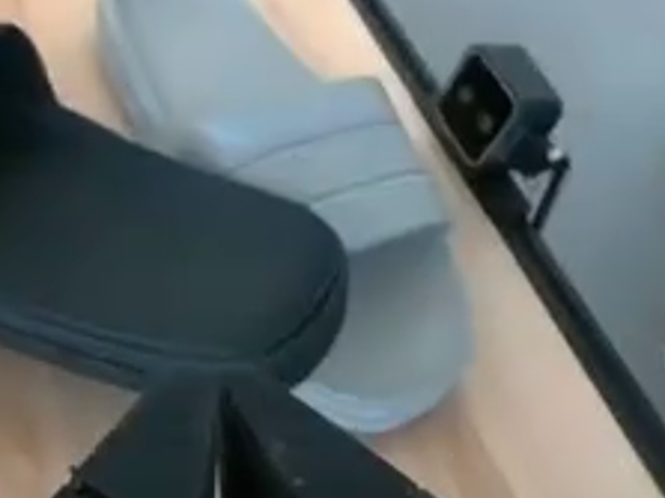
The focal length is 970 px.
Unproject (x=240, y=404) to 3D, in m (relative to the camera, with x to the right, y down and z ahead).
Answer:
(-0.009, 0.015, 0.093)

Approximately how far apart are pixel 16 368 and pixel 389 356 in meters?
0.159

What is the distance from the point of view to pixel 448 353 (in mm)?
448

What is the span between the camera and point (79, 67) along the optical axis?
503mm

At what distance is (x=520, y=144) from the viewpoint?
1.614 ft

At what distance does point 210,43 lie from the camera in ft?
1.659

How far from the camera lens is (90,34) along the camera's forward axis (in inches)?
20.67

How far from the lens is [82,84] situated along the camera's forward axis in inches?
19.41

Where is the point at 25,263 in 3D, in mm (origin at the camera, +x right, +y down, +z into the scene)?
(-113, 6, 342)

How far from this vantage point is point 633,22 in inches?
97.04

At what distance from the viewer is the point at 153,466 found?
0.077 meters

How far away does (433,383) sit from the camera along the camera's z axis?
43.4 cm

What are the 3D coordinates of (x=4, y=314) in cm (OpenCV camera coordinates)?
(-11.4, 2.3, 32.3)
